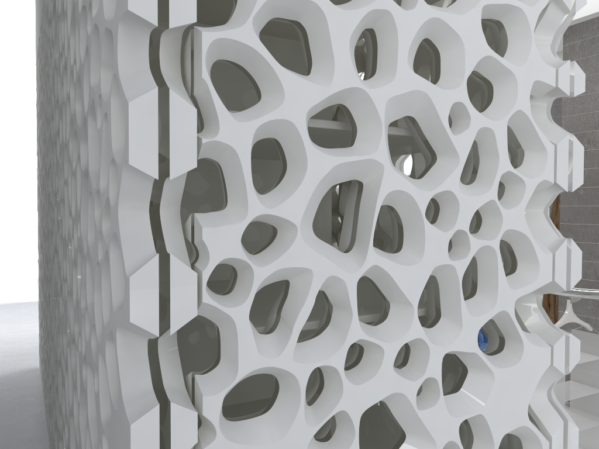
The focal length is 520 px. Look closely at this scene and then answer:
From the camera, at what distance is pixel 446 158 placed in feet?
4.17

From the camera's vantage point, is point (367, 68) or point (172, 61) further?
point (367, 68)

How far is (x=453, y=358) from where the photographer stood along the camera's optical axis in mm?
1777

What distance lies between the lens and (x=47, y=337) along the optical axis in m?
3.80

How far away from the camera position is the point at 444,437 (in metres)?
1.25

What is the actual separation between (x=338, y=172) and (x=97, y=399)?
32.4 inches

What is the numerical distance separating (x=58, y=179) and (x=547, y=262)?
2142 millimetres

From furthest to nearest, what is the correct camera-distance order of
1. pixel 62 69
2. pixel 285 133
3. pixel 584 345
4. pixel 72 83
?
pixel 584 345
pixel 62 69
pixel 72 83
pixel 285 133

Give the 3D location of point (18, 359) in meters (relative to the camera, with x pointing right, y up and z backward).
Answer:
(-3.05, -1.46, -5.62)

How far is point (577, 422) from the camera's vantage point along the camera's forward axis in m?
3.01

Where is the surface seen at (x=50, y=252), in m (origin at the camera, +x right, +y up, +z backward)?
(-1.55, -0.18, -3.23)

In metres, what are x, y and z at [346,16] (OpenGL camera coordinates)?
(0.10, 0.44, -1.09)

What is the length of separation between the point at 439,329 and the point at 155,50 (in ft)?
3.05

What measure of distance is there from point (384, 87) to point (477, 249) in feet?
1.54

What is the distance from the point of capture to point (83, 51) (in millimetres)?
1558

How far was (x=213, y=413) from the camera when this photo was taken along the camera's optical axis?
3.19 feet

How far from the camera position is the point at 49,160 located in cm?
326

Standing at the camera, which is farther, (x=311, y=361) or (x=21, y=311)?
(x=21, y=311)

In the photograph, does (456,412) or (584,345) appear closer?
(456,412)

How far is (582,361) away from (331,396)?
7.83ft

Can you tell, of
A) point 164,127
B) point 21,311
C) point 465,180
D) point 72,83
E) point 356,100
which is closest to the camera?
point 164,127

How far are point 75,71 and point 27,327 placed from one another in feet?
21.2

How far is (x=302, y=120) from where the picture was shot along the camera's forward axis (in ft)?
3.43
